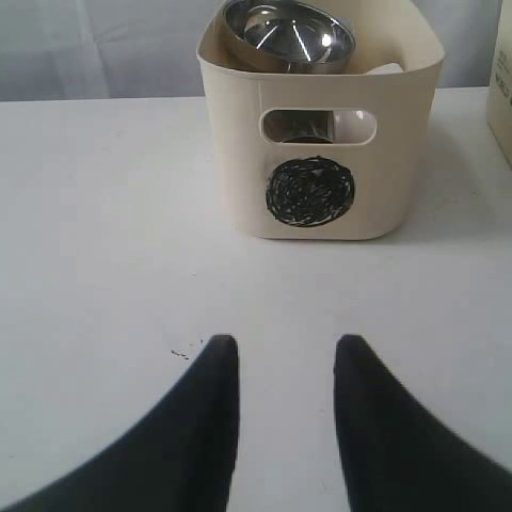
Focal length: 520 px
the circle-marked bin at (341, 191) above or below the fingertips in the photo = Above.
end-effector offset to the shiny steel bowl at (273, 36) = Left: 0.7 centimetres; up: 7.0 centimetres; forward: 41.0 centimetres.
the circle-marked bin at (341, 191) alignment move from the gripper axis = Right: 4.3 centimetres; down: 3.3 centimetres.
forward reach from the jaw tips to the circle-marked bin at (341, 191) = 26.4 centimetres.
